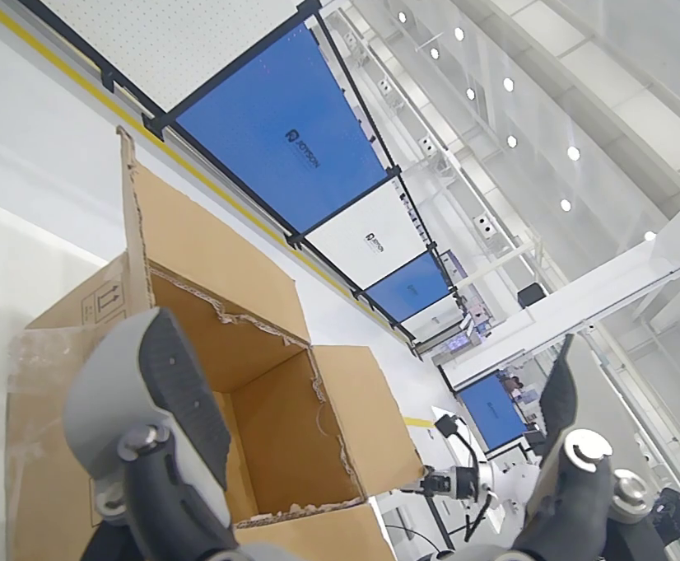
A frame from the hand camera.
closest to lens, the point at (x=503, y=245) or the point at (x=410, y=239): The point at (x=410, y=239).
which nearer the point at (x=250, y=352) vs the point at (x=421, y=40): The point at (x=250, y=352).
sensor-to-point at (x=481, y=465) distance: 2.1 ft.
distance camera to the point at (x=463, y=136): 25.0 ft.
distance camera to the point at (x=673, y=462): 18.0 ft.
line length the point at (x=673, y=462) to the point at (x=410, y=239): 19.1 ft.
